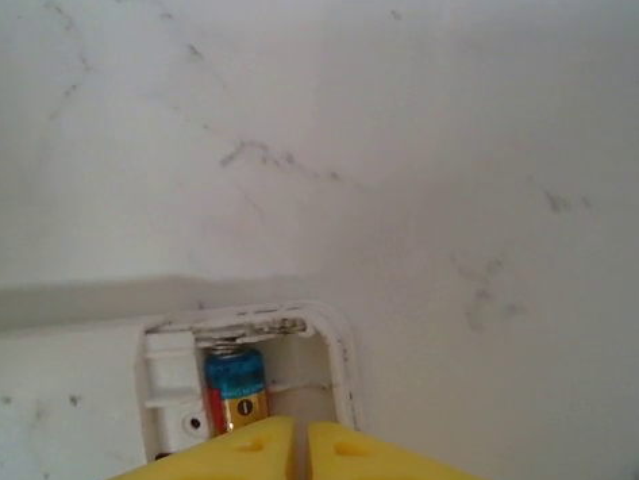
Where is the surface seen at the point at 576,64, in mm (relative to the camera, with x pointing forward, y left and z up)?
(86, -41, 28)

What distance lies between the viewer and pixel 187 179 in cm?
10.7

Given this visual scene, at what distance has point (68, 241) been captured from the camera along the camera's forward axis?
0.116 m

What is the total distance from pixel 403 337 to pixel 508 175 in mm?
33

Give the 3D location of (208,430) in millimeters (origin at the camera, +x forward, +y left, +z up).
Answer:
(98, 21, -35)

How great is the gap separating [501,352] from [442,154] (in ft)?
0.115

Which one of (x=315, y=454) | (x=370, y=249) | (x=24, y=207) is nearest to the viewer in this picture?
(x=315, y=454)

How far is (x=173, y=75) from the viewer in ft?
0.351

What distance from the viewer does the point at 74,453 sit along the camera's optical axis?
10.4cm

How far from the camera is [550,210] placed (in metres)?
0.088

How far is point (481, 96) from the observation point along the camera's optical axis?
0.297 feet

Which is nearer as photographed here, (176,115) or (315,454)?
(315,454)

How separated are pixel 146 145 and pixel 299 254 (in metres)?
0.040

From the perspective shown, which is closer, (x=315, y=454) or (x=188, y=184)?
(x=315, y=454)

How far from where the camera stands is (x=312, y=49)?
0.323ft

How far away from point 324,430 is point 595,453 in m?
0.044

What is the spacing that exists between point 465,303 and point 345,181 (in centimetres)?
3.0

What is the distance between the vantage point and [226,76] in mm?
104

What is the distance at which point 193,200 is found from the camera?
106 millimetres

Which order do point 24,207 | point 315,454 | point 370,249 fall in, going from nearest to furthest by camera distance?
point 315,454 < point 370,249 < point 24,207

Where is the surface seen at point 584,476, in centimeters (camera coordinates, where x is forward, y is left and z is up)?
(8.8, -4.3, -3.9)

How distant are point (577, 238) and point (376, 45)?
0.047 metres
